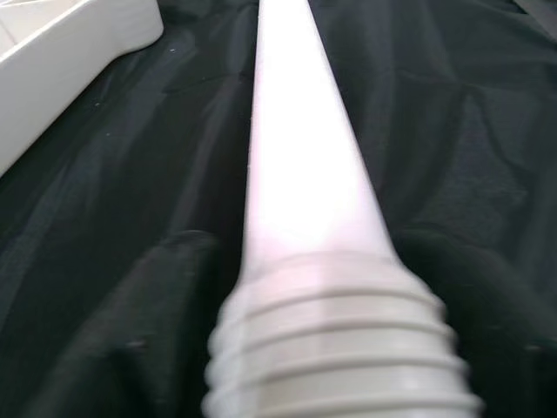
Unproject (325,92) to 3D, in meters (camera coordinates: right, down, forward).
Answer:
(0.018, -0.043, 0.133)

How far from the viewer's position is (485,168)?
147 millimetres

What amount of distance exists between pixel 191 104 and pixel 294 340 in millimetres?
172

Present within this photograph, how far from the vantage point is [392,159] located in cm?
15.4

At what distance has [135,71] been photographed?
0.767 feet

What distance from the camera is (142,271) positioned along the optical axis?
0.068m

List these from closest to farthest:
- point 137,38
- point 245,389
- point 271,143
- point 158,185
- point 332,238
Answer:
point 245,389 → point 332,238 → point 271,143 → point 158,185 → point 137,38

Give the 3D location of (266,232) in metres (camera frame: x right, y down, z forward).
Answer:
(-0.003, 0.007, 0.085)

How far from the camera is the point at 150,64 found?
24.0cm

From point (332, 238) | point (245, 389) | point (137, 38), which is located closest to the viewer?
point (245, 389)

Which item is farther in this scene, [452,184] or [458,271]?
[452,184]

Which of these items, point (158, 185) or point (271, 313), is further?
point (158, 185)

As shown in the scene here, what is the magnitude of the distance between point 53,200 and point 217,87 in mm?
107

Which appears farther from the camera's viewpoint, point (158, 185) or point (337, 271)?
point (158, 185)

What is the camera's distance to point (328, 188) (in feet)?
0.308

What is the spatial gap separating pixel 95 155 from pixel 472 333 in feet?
0.582

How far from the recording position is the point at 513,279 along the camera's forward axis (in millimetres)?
65

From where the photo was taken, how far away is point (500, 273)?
0.066 m

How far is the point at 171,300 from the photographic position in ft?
0.207

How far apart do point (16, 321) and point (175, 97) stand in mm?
142

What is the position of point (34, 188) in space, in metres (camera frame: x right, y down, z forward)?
(-0.115, -0.008, 0.163)

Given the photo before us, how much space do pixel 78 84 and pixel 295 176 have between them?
0.179 metres

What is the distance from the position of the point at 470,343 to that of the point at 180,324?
0.055 metres
